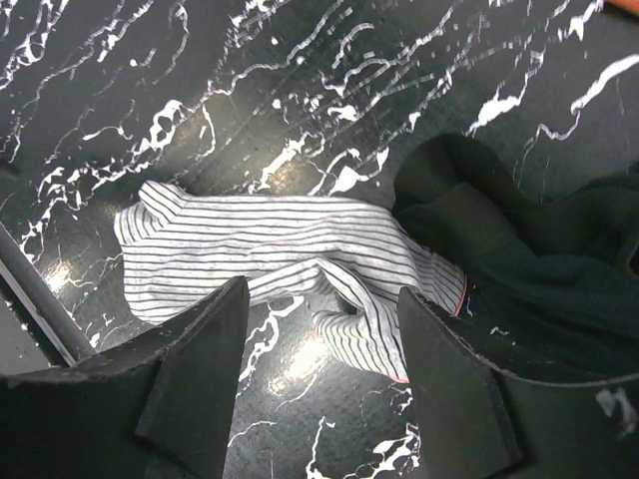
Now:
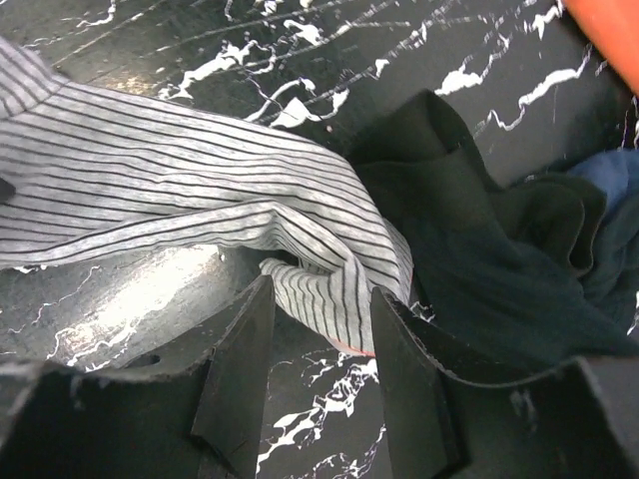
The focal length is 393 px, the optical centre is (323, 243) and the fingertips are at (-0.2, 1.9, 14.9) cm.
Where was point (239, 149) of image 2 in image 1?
[301, 218]
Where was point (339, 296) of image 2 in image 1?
[368, 334]
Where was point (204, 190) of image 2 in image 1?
[276, 255]
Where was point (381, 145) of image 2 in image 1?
[404, 192]
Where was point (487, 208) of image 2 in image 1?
[505, 230]
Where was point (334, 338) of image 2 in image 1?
[376, 370]
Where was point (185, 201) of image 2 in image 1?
[265, 265]
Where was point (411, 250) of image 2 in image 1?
[469, 280]
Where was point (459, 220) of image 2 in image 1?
[479, 246]
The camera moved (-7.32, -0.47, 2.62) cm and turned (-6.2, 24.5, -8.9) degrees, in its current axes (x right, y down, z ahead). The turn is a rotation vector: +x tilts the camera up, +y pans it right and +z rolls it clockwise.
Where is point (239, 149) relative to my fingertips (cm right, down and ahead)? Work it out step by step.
Match in image 1: (301, 218)
Lens distortion: small
With the camera's turn undone = (301, 218) rotated by (6.2, -24.5, 8.9) degrees = (124, 150)
Parallax in x = 124 - 239 = -115 px
Pixels from centre = 124 - 323 = -199 px
Depth = (focal length · move right - pixels from centre · move ahead) / parallax = (393 · (-7.32) - (-199) · 2.62) / (-115) = (-2876.76 - (-521.38)) / (-115) = -2355.38 / (-115) = 20.5 cm
Right of the camera = (x - centre x) · depth / focal length = (239 - 323) · 20.5 / 393 = -4.4 cm
Down from the camera = (y - centre y) · depth / focal length = (149 - 243) · 20.5 / 393 = -4.9 cm
Offset = (right, down, depth) - fingertips = (-4.4, -4.9, 20.5) - (-0.2, 1.9, 14.9) = (-4.2, -6.8, 5.6) cm
Is that point where the fingertips would close? no
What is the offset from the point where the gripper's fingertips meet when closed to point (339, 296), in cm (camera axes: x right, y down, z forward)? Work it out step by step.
Match in image 1: (368, 334)
Lens distortion: small
With the camera's turn undone = (368, 334) rotated by (6.2, -24.5, 8.9) degrees = (185, 286)
Parallax in x = 185 - 339 = -154 px
Pixels from centre = 185 - 323 = -138 px
Depth = (focal length · move right - pixels from centre · move ahead) / parallax = (393 · (-7.32) - (-138) · 2.62) / (-154) = (-2876.76 - (-361.56)) / (-154) = -2515.2 / (-154) = 16.3 cm
Right of the camera = (x - centre x) · depth / focal length = (339 - 323) · 16.3 / 393 = 0.7 cm
Down from the camera = (y - centre y) · depth / focal length = (296 - 243) · 16.3 / 393 = 2.2 cm
Offset = (right, down, depth) - fingertips = (0.7, 2.2, 16.3) - (-0.2, 1.9, 14.9) = (0.9, 0.3, 1.4) cm
Is that point where the fingertips would close? maybe
